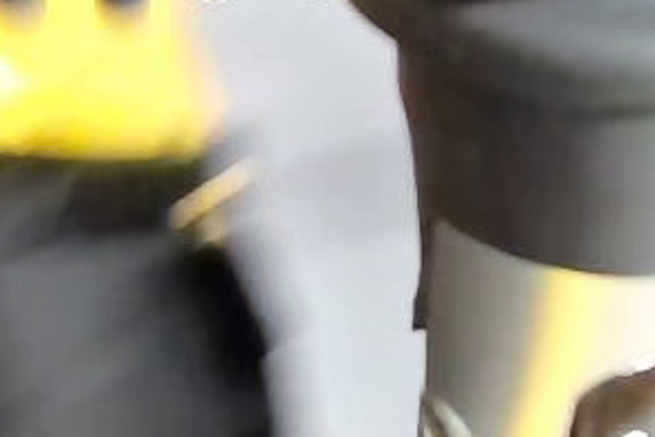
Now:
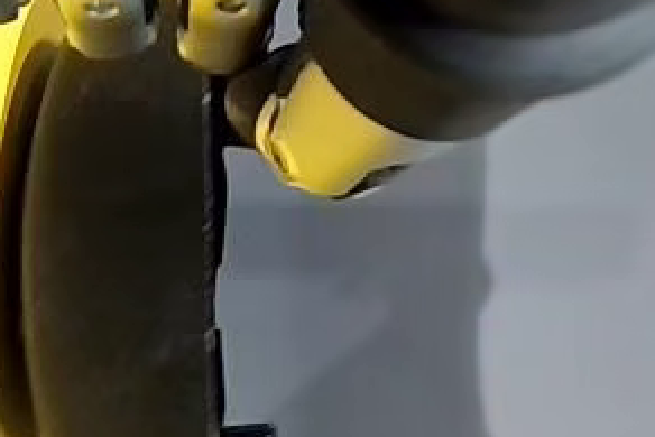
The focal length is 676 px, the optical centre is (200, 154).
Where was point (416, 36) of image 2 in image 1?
on the gripper
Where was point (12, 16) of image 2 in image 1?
moved
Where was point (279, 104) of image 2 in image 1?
moved
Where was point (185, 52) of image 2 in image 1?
moved
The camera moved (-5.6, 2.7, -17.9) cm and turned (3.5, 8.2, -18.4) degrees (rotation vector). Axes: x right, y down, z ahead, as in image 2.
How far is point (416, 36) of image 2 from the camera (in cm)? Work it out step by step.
In image 1: it moves with the camera, so can't triangulate
Depth by eye ≈ 6.8 cm
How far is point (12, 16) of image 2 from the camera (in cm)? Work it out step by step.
In image 1: it moved, so can't triangulate
Depth by eye ≈ 9.9 cm
